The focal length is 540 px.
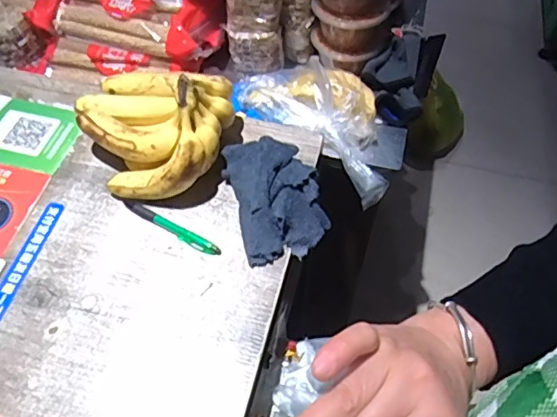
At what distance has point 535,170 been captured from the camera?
1824mm

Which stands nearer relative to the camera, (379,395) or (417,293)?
(379,395)

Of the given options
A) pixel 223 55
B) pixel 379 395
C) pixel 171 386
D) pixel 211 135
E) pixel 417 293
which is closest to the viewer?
pixel 379 395

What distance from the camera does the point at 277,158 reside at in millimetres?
643

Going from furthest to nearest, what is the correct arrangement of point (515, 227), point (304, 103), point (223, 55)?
point (515, 227) → point (223, 55) → point (304, 103)

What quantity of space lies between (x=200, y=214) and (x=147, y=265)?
0.086m

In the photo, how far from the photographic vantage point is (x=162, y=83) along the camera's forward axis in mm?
674

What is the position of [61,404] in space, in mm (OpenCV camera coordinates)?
(-206, 186, 533)

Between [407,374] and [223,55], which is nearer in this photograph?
[407,374]

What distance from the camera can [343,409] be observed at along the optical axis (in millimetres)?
265

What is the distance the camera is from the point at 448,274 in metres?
1.612

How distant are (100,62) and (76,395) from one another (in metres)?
0.490

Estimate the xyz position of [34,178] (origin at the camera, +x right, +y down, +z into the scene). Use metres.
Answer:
(-0.302, -0.039, 0.680)

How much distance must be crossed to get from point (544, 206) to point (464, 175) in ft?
0.905

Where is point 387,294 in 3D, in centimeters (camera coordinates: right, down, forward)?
(31.2, 24.3, 152.4)

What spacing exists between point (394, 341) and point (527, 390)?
0.074 meters

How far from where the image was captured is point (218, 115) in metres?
0.644

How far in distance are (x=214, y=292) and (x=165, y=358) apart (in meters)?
0.084

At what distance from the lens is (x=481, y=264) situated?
1625 millimetres

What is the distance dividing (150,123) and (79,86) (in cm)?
17.8

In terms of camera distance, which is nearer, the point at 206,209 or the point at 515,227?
the point at 206,209

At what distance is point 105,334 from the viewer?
57.1cm

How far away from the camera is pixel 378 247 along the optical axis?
5.311 ft
